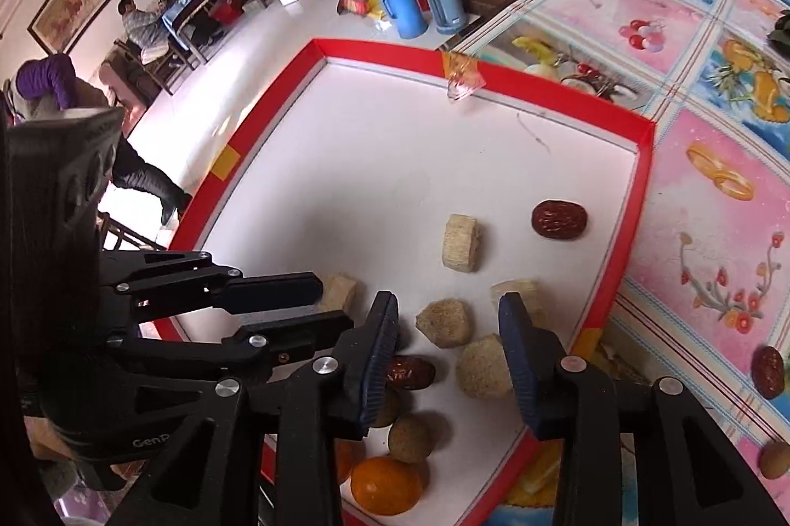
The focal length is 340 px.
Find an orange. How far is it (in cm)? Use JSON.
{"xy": [386, 484], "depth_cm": 11.0}
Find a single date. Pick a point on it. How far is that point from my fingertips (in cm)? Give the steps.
Where the fingertips would meet: at (448, 307), depth ≈ 12.9 cm
Single date: at (560, 219), depth ≈ 15.5 cm
Ahead = object depth − fingertip depth = 15.5 − 12.9 = 2.6 cm
Right of the fingertips ≈ 5.4 cm
Down from the fingertips ≈ -3.4 cm
Straight-line distance = √(ahead² + right² + down²) = √(2.6² + 5.4² + (-3.4)²) = 6.9 cm
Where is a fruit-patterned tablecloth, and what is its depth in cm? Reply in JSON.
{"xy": [727, 177], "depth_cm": 15.4}
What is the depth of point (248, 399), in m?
0.06
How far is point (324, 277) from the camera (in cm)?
18.2
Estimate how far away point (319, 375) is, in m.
0.07
